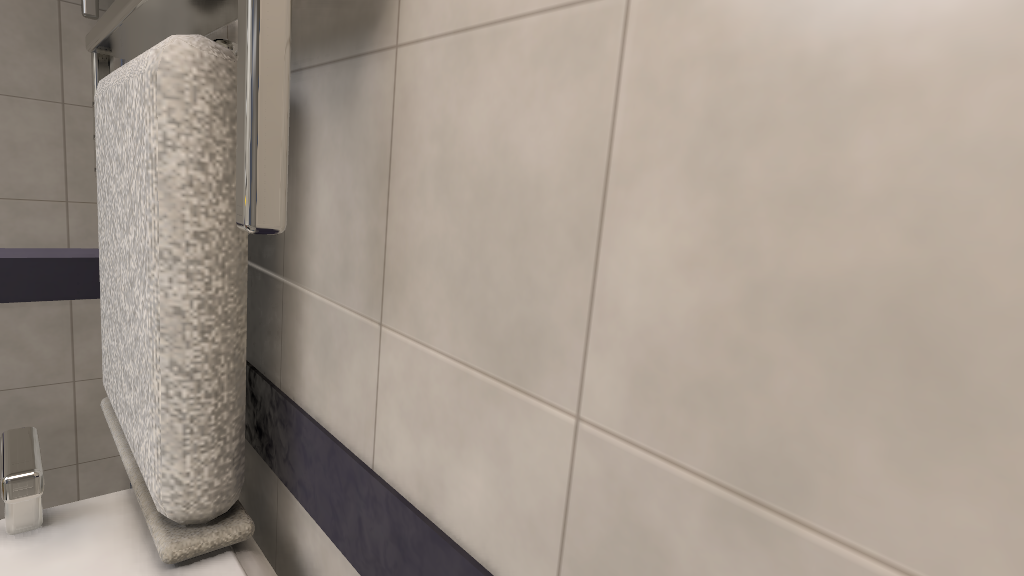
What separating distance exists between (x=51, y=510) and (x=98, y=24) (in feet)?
2.91

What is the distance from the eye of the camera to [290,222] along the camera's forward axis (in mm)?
822

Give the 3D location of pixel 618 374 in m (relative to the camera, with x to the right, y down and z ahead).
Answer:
(0.075, 0.061, 0.390)

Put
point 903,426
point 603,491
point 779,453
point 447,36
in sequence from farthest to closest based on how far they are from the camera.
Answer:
point 447,36, point 603,491, point 779,453, point 903,426

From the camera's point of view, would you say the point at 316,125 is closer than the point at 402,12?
No

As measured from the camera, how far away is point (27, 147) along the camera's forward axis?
1682mm

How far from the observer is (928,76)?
0.831 feet

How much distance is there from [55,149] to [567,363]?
201.5cm

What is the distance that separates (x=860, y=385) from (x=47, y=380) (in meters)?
2.31

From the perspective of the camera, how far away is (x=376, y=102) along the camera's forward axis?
0.62 m

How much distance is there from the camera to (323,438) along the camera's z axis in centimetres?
75.1

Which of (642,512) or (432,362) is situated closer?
(642,512)

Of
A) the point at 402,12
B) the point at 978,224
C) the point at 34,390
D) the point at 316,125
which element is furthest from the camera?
the point at 34,390

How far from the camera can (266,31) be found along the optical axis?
491 mm

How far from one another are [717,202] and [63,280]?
2151mm

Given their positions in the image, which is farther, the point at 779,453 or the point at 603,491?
the point at 603,491

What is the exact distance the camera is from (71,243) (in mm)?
1796

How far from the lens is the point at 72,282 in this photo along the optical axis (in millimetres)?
1814

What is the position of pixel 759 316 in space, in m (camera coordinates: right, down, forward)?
(0.140, 0.016, 0.315)

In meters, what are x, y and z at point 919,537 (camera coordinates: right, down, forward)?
(0.193, 0.118, 0.264)

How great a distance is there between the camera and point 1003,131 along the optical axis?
0.772 ft

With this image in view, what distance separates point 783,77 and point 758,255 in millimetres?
96

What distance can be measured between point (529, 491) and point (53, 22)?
6.820ft
